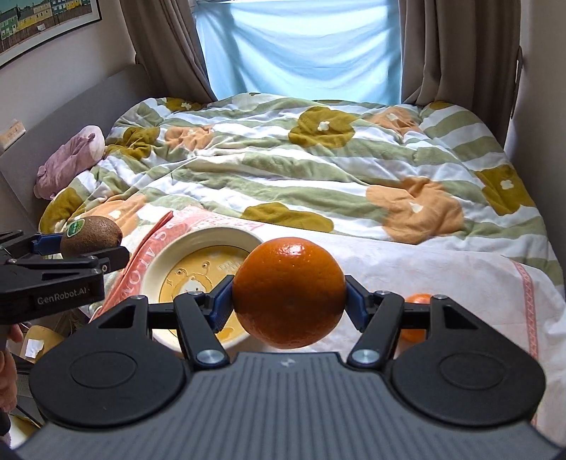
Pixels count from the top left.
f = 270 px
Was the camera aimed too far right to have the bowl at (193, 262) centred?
yes
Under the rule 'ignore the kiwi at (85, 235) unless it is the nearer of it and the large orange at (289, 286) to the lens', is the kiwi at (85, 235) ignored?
yes
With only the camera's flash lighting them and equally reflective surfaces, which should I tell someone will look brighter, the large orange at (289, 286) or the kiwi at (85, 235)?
the large orange
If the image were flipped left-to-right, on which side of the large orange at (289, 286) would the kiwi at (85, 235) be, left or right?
right
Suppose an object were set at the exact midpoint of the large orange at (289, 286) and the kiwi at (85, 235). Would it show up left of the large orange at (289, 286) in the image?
yes
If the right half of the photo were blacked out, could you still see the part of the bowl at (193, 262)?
yes
